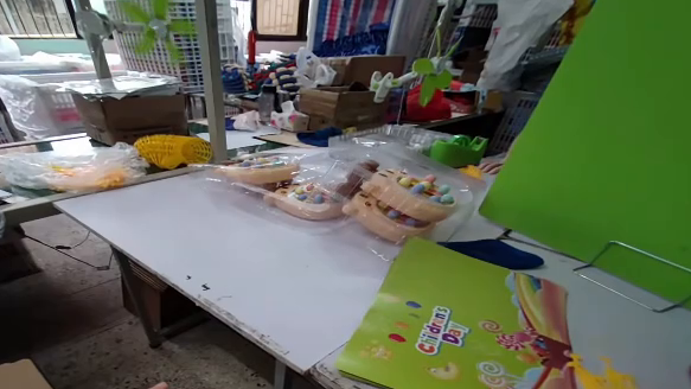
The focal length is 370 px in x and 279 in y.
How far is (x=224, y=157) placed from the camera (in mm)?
1176

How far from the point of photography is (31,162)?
3.052ft

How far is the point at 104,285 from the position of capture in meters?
1.415

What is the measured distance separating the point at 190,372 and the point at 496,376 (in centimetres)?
100.9

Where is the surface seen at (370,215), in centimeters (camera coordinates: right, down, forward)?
(4.8, 5.6, 76.2)

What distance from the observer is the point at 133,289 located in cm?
96.6

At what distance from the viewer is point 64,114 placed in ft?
6.083

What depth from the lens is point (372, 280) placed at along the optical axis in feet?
2.074

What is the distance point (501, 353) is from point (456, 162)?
95.1 centimetres

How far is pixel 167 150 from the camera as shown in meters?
1.091

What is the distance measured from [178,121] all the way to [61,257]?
1.119 m

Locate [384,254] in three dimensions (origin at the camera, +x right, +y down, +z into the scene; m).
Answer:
(0.073, 0.146, 0.698)

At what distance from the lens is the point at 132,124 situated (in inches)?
48.77

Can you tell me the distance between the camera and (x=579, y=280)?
689 millimetres

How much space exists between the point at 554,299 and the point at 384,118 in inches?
51.07

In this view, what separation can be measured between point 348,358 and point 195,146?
0.971 metres

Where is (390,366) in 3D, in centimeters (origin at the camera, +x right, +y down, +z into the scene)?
(6.3, 27.7, 41.8)
